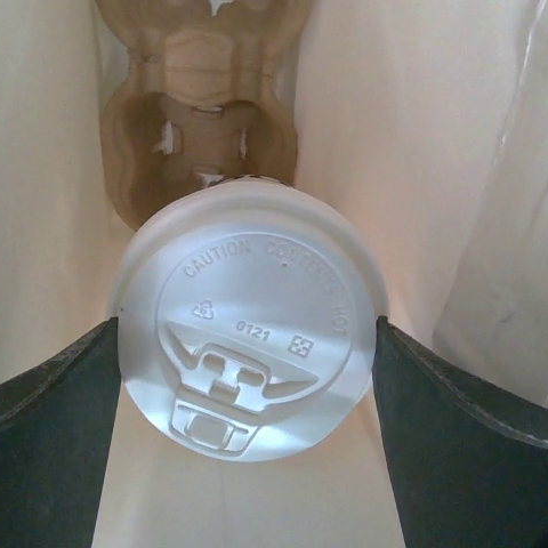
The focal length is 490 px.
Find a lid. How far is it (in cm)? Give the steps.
Position in the image: (250, 299)
Edge pixels: (213, 457), (277, 184)
Apparent size = √((277 - 213)² + (457 - 184)²) = 280 px
Real size ≈ 8.7 cm
Distance from the camera = focal length · real size / apparent size = 490 · 8.7 / 280 = 15.2 cm
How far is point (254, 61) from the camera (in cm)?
22.6
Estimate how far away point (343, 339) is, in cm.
14.4
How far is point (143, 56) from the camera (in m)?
0.228
